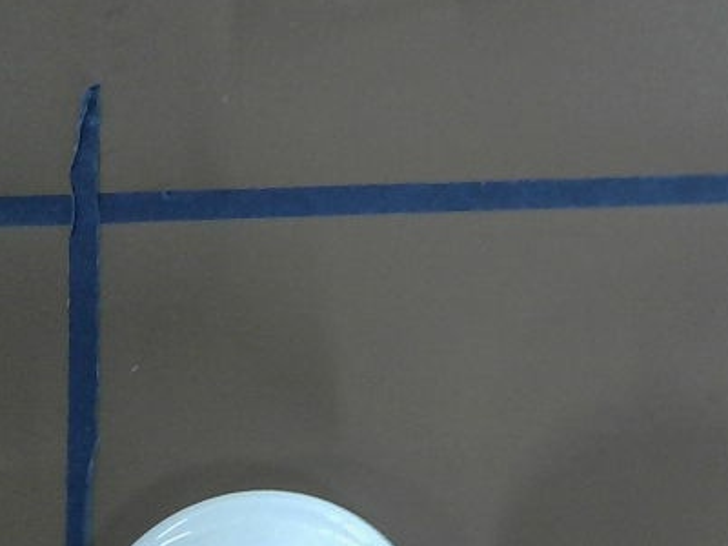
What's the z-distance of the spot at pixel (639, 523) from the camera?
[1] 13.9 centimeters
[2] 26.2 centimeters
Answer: 2
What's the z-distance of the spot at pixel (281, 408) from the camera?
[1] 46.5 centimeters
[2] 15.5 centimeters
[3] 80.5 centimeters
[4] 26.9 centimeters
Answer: 4
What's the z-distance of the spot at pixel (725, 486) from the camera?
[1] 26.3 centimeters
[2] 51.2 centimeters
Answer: 1
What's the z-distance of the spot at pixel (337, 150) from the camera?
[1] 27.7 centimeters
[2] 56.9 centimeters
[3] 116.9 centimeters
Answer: 1
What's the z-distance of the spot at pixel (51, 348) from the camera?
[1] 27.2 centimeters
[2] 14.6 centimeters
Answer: 1
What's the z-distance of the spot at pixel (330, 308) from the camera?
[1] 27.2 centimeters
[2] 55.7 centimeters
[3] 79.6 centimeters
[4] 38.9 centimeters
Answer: 1
